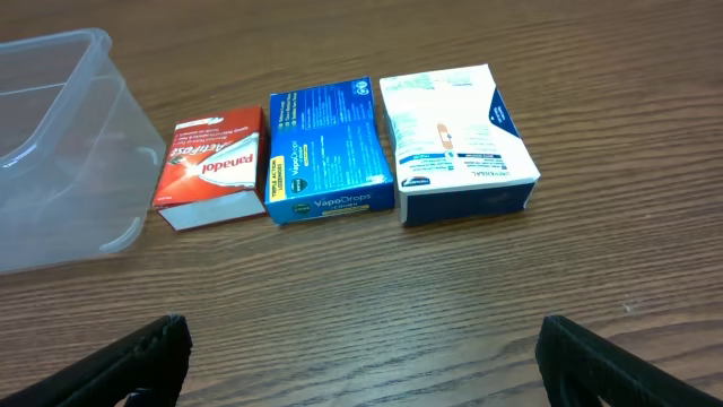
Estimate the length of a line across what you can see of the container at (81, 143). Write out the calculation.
True span ≈ 15.6 cm
Edge pixels: (82, 29), (82, 257)
Span in the image = 257 - 29 = 228 px
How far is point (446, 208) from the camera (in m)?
0.222
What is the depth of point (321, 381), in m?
0.189
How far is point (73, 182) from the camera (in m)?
0.212
